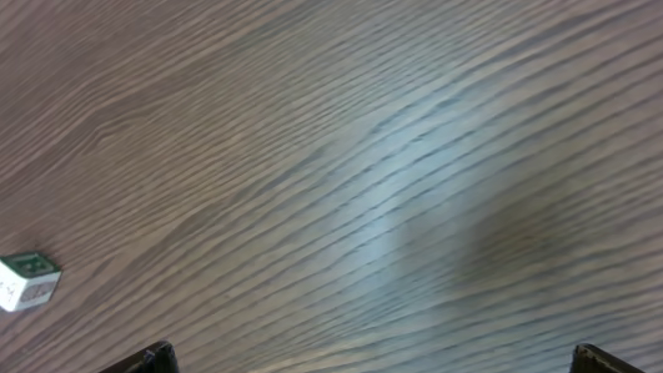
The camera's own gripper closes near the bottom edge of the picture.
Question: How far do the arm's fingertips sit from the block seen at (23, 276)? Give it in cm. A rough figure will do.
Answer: roughly 32 centimetres

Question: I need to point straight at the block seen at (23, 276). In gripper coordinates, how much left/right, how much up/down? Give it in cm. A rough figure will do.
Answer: left 25 centimetres / down 9 centimetres

